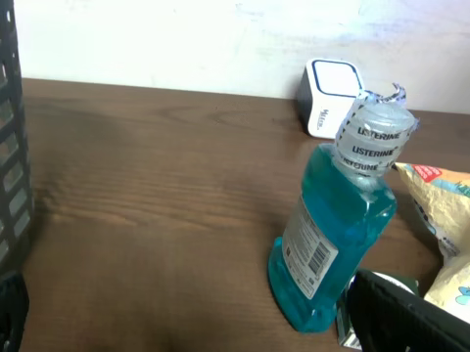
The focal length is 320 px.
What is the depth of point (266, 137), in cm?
47.9
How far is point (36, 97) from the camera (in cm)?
51.7
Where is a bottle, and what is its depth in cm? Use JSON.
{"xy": [345, 235], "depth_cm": 18.6}
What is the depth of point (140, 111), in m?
0.509
